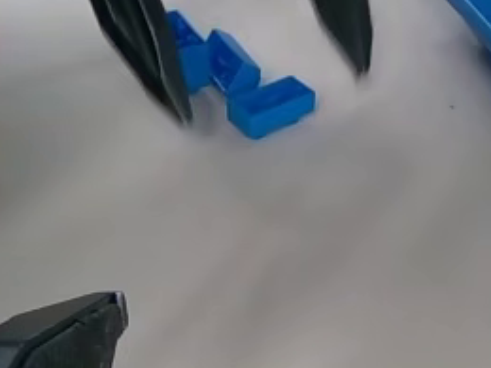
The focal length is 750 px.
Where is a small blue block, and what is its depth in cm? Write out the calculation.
Location: (267, 110)
Opposite edges: (232, 121), (314, 94)
Size in pixels = sqrt((314 - 232)**2 + (121 - 94)**2) = 86 px
Physical size ~ 3.3 cm
Distance from the camera = focal length * physical size / size in pixels = 750 * 3.3 / 86 = 28.8 cm
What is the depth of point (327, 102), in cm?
30.8
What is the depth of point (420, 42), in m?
0.34
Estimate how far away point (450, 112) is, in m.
0.31
